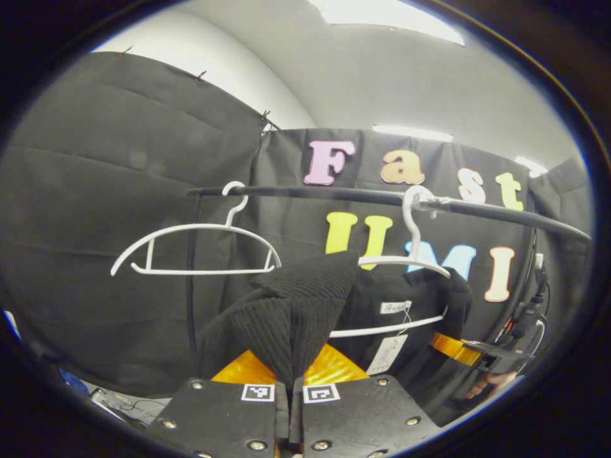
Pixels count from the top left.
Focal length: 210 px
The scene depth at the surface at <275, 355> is 8 centimeters.
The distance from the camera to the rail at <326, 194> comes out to 26 centimeters.
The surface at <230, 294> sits 101 centimeters from the camera.
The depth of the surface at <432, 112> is 178 centimeters.
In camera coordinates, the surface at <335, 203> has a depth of 101 centimeters.
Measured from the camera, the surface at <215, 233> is 99 centimeters away.
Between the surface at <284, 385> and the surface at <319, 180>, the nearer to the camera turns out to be the surface at <284, 385>.
